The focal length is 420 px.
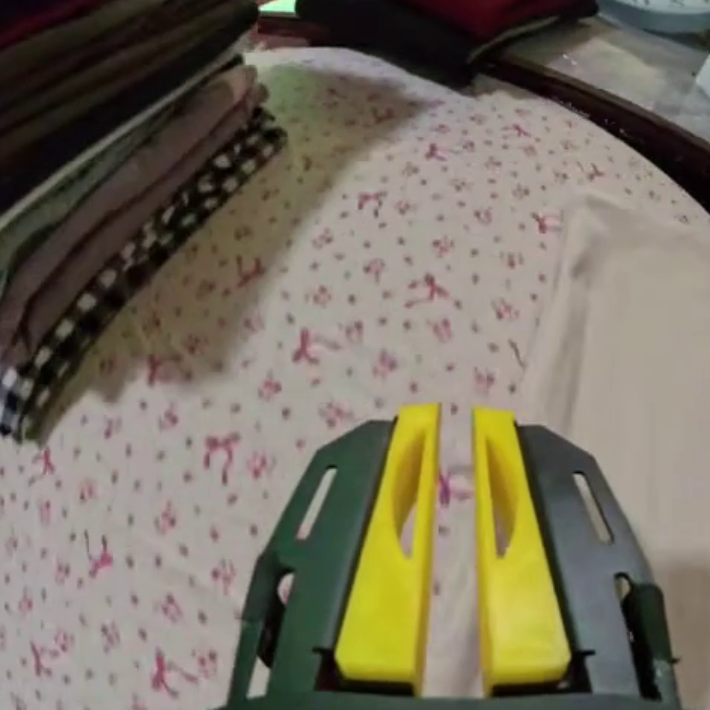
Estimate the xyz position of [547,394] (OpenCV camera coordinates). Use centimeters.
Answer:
(12.8, 2.4, 26.2)

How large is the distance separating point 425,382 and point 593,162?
1.023 ft

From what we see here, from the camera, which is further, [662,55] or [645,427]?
[662,55]

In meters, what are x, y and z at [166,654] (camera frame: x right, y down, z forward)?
(-0.131, 0.179, 0.217)

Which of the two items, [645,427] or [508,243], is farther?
[508,243]

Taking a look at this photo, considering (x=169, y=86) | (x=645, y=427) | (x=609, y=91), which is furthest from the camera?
(x=609, y=91)

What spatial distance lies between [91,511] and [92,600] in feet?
0.204

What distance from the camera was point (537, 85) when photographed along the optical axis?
0.448 meters

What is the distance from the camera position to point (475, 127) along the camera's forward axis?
41.6 cm

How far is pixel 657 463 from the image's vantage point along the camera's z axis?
22.7 cm

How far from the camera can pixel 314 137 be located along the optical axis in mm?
433

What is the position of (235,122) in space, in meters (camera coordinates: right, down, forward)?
(-0.122, -0.222, 0.381)

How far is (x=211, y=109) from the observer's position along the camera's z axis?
350 millimetres

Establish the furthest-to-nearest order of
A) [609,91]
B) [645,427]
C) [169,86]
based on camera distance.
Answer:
[609,91] → [169,86] → [645,427]

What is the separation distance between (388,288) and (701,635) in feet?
1.081

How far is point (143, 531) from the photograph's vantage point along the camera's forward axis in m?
0.258

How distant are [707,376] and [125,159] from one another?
1.614 feet

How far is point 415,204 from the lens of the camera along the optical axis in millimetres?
363

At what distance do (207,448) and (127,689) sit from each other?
0.175 m

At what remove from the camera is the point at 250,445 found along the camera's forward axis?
27.6 cm

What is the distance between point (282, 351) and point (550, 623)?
268mm

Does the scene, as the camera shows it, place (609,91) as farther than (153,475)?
Yes

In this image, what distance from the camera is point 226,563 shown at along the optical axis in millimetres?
241
